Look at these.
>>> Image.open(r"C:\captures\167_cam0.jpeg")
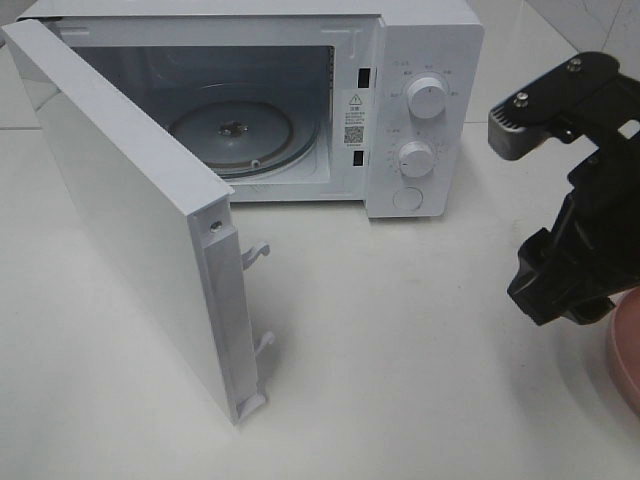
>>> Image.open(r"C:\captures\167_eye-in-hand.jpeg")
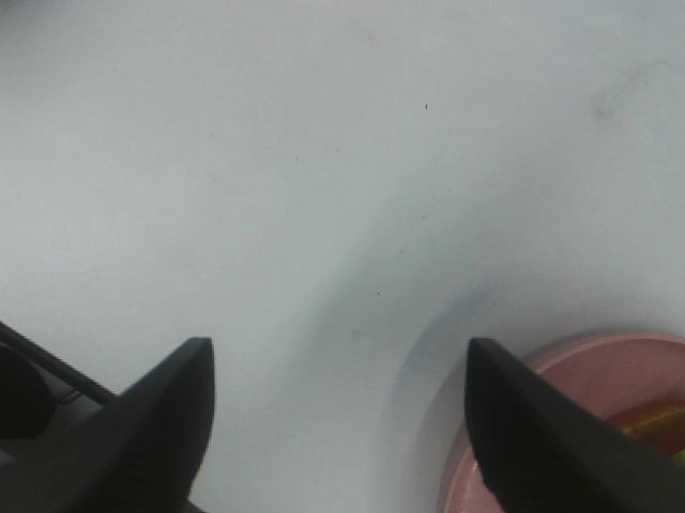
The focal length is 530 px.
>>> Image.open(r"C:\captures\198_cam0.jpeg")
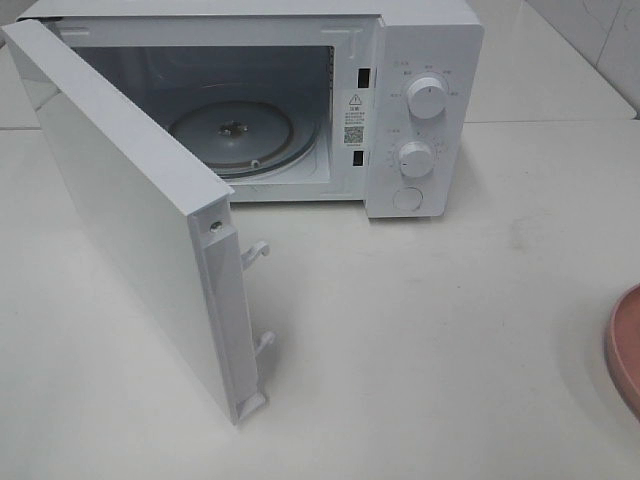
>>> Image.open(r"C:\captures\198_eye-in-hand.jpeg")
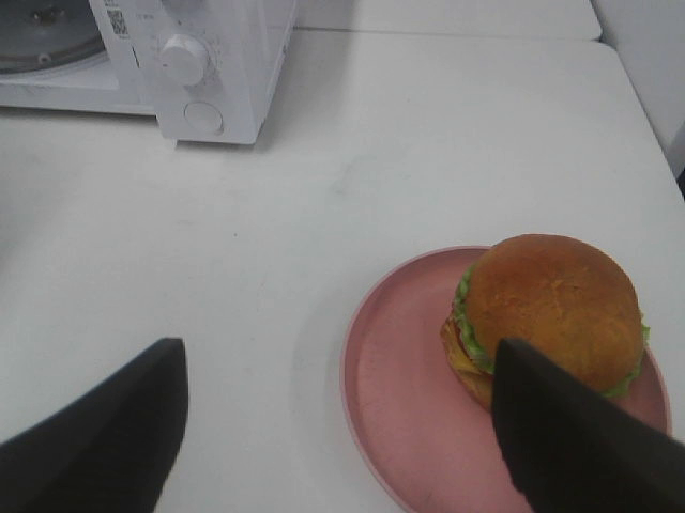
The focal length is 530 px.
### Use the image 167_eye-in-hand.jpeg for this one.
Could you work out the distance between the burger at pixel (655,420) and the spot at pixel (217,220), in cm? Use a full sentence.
Measured point to point, the burger at pixel (655,420) and the spot at pixel (217,220) are 25 cm apart.

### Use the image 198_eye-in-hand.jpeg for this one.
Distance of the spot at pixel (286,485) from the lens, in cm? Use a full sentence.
Measured from the camera, the spot at pixel (286,485) is 33 cm away.

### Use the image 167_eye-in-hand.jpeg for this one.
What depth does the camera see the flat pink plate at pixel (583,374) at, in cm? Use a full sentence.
The photo places the flat pink plate at pixel (583,374) at a depth of 30 cm.

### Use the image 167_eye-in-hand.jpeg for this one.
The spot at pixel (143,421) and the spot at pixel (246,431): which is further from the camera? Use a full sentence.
Comparing how far the spot at pixel (143,421) and the spot at pixel (246,431) are from the camera, the farther is the spot at pixel (246,431).

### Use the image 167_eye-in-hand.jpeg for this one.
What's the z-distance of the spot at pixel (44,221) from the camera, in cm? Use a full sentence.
The distance between the lens and the spot at pixel (44,221) is 27 cm.

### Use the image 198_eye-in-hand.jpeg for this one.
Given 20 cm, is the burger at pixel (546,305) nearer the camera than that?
No

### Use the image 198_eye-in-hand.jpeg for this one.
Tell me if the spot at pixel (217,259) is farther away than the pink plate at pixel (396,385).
Yes

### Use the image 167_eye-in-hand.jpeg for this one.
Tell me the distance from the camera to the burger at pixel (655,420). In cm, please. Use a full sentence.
Along the camera's viewing axis, the burger at pixel (655,420) is 29 cm out.

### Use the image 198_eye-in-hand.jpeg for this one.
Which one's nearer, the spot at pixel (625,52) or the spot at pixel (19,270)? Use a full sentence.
Between the spot at pixel (625,52) and the spot at pixel (19,270), the lens is nearest to the spot at pixel (19,270).

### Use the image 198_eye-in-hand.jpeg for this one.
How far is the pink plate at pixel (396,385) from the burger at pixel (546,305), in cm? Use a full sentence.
The distance of the pink plate at pixel (396,385) from the burger at pixel (546,305) is about 13 cm.

